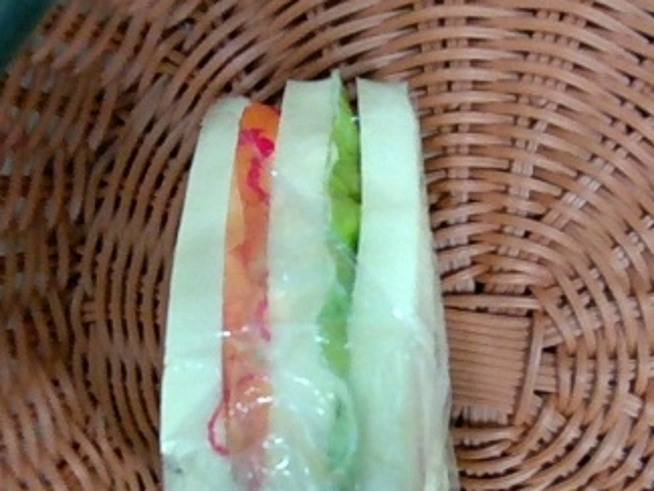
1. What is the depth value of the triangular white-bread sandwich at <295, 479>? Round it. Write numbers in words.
Twelve centimetres
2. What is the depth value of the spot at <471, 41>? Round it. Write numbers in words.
Nineteen centimetres
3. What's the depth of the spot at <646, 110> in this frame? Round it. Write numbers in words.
Eighteen centimetres
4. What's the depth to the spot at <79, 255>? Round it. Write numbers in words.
Twenty-two centimetres
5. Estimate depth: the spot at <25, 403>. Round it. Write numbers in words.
Twenty-one centimetres
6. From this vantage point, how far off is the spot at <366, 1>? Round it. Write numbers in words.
Nineteen centimetres
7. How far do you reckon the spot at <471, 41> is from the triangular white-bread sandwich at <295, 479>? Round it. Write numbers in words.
Eleven centimetres
